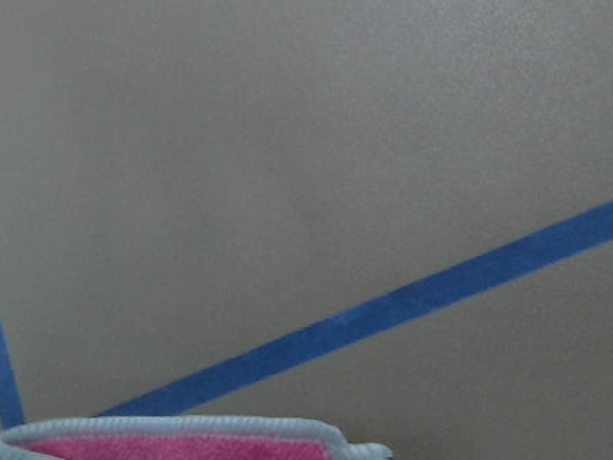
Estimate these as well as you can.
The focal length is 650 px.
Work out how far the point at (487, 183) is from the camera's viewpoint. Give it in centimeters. The depth is 20.0 centimeters.
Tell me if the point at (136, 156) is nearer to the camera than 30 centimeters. Yes.
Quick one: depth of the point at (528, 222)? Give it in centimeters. The camera is 19.6 centimeters from the point at (528, 222).
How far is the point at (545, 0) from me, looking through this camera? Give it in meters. Its depth is about 0.203 meters.
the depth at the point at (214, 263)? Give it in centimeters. Roughly 22.0 centimeters from the viewpoint.
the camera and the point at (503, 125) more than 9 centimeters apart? Yes.
